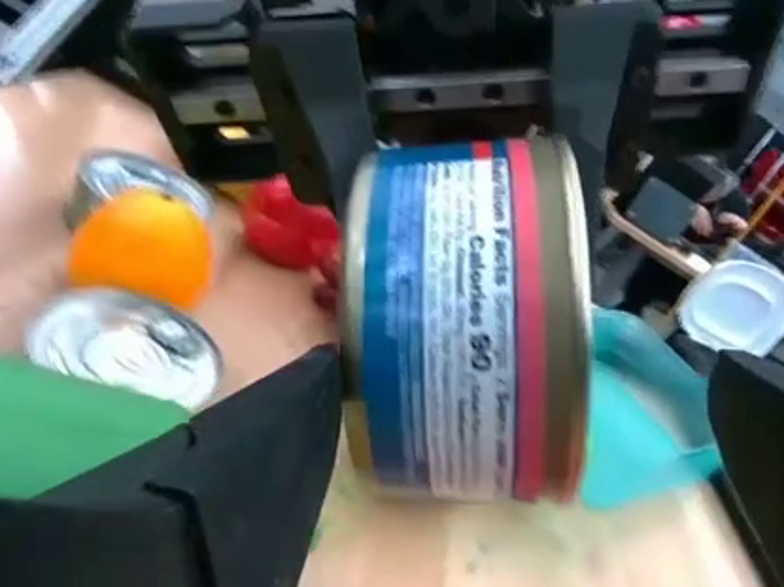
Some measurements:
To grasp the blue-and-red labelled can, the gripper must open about 4.3 centimeters.
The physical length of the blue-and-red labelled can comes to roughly 7.0 centimeters.
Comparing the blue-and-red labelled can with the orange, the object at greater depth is the orange.
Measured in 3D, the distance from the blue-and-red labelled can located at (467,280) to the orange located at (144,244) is 26.7 centimeters.
